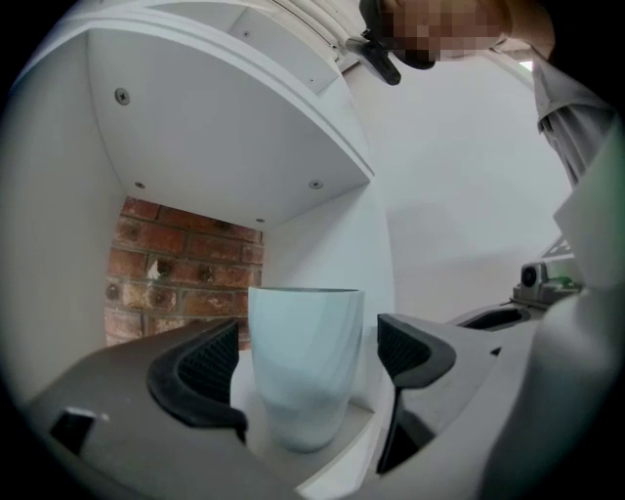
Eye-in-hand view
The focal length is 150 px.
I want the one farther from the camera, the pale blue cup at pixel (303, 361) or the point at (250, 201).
point at (250, 201)
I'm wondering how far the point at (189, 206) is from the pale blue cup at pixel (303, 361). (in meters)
0.244
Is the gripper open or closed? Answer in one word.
Open
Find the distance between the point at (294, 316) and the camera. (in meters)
0.067
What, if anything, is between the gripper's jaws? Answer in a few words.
A pale blue cup
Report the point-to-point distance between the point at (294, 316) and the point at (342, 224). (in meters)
0.115
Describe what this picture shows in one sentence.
A wide-angle view from a gripper shows its jaws on either side of a pale blue cup in a white shelf unit, with a brick surface visible behind and part of a person at the upper right.
